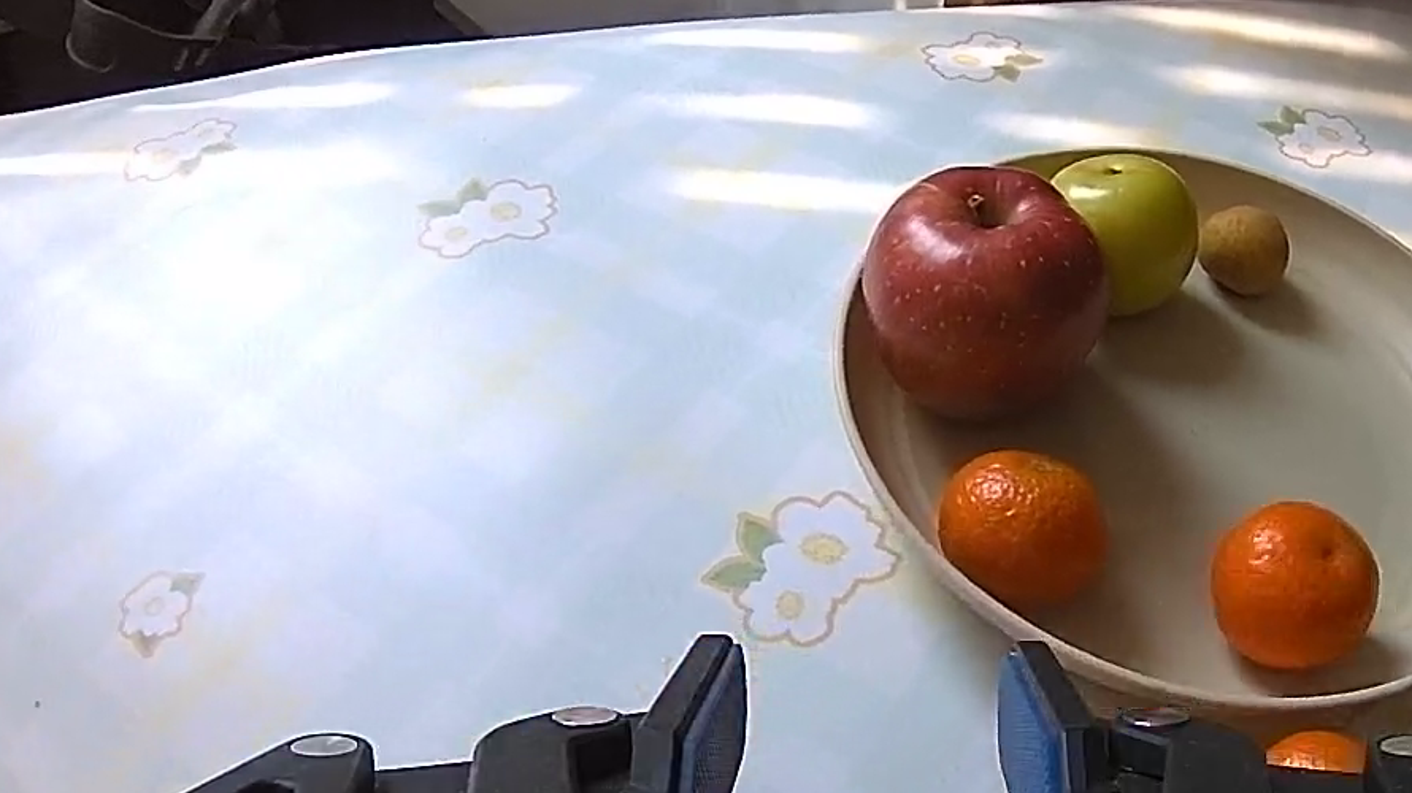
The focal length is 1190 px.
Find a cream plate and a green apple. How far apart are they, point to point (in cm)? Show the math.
Cream plate: pixel (1358, 389), depth ≈ 33.5 cm
Green apple: pixel (1138, 202), depth ≈ 32.5 cm
Difference in the image plane ≈ 8.9 cm
Depth difference = 33.5 - 32.5 = 1.0 cm
Straight-line distance = √(difference in the image plane² + depth difference²) = √(8.9² + 1.0²) = 9.0 cm
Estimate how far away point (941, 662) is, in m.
0.270
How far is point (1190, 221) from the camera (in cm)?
33.3
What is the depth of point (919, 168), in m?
0.402
